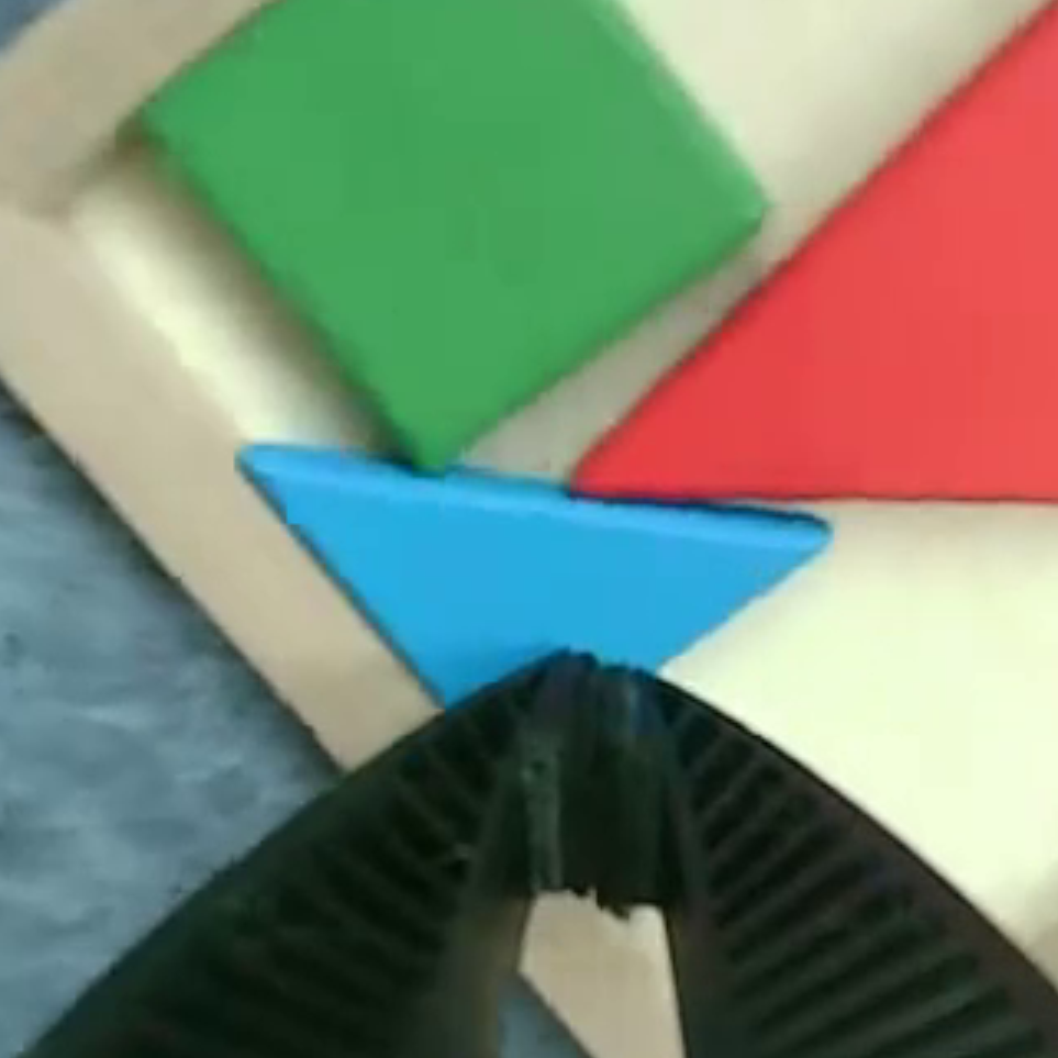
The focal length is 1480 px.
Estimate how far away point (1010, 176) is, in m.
0.115
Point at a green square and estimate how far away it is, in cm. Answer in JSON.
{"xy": [446, 146], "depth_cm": 11.5}
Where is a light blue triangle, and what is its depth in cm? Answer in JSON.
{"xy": [482, 575], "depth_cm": 12.2}
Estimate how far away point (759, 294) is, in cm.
11.9
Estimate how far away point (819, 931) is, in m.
0.092
